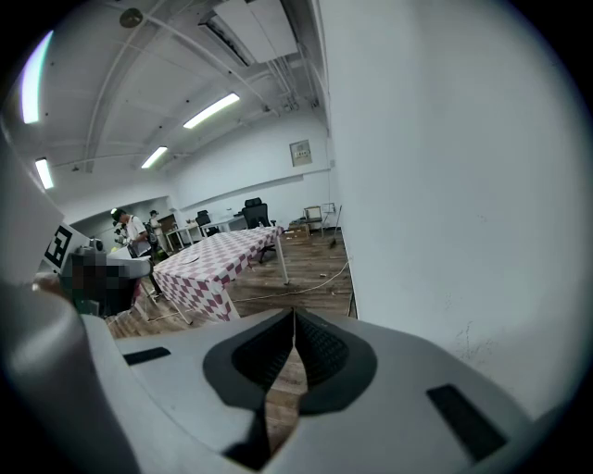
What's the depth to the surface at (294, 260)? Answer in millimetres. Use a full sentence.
Relative to the camera, the surface at (294, 260) sits at a depth of 2252 millimetres.

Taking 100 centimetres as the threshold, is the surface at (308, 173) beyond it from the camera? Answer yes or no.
Yes.

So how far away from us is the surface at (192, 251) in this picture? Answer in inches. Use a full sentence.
The surface at (192, 251) sits 47.0 inches from the camera.

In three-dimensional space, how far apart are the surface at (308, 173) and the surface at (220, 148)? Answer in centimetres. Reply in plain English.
Straight-line distance, the surface at (308, 173) to the surface at (220, 148): 243.1 centimetres.

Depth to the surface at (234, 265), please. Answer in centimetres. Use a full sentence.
From the lens, the surface at (234, 265) is about 82.3 centimetres away.

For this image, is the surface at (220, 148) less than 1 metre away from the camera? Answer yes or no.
No.

